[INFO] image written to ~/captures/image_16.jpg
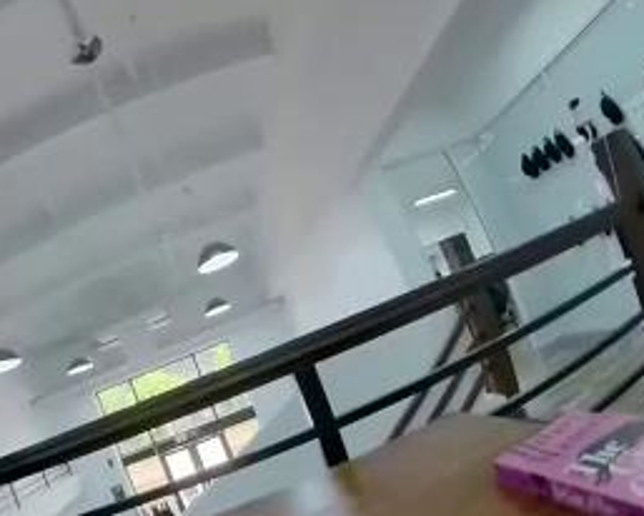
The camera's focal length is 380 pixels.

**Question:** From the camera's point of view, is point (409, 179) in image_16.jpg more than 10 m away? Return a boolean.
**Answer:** False

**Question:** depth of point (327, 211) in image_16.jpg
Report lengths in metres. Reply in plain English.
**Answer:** Somewhere near 4.54 m.

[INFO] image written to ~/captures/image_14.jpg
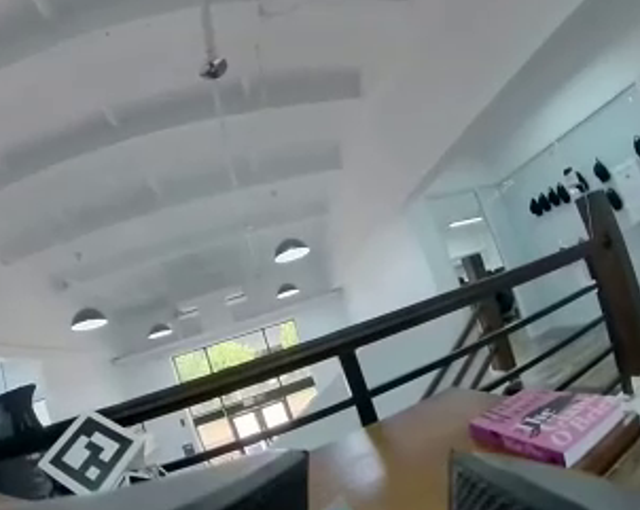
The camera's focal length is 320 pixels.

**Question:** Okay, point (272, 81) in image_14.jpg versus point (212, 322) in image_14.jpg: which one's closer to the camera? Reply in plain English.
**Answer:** Point (272, 81) in image_14.jpg is nearer the lens.

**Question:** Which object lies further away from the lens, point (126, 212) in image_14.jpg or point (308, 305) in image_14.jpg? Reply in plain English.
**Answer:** The farther one is point (308, 305) in image_14.jpg.

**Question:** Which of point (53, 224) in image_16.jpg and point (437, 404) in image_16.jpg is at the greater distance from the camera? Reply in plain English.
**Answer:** That's point (53, 224) in image_16.jpg.

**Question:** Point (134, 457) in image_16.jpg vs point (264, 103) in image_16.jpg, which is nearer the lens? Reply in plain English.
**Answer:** The closer one is point (264, 103) in image_16.jpg.

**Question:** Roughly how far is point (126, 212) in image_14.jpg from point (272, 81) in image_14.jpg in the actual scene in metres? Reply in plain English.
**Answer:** Around 2.71 m, point to point.

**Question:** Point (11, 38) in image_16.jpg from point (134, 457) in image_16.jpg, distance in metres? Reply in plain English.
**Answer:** It's about 6.57 m.

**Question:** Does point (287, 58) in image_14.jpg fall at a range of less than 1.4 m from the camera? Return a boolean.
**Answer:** False

